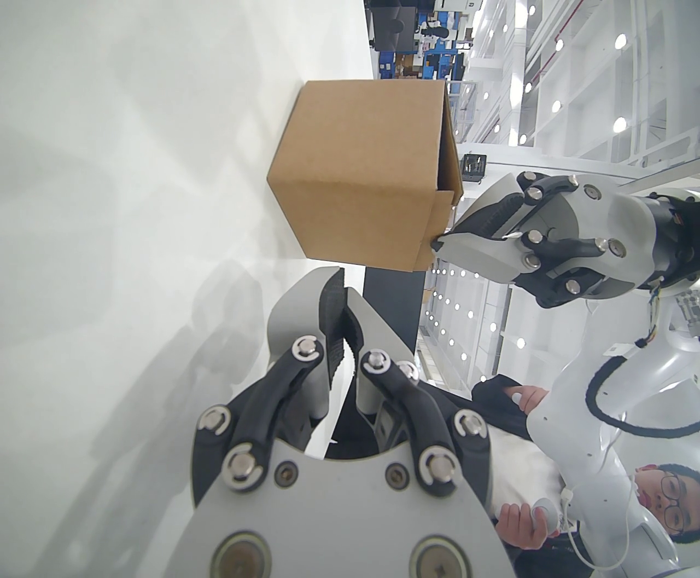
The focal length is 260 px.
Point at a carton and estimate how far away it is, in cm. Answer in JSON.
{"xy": [361, 180], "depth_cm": 12.1}
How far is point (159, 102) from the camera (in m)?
0.065
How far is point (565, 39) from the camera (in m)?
3.895
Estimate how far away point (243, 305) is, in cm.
11.8
